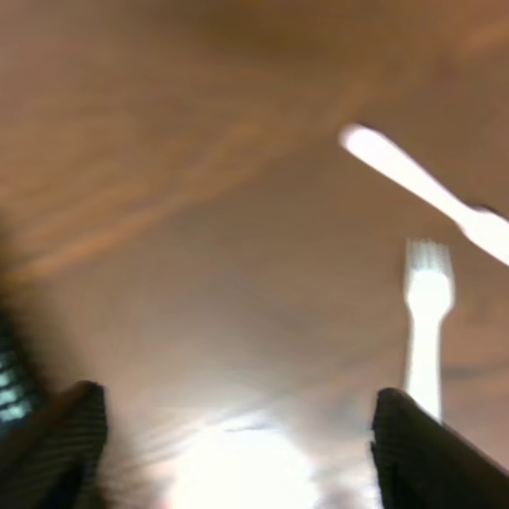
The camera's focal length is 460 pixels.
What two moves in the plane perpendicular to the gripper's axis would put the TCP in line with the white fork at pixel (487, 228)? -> 185 mm right, 54 mm down
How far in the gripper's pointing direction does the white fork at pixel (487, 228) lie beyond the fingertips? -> 246 mm
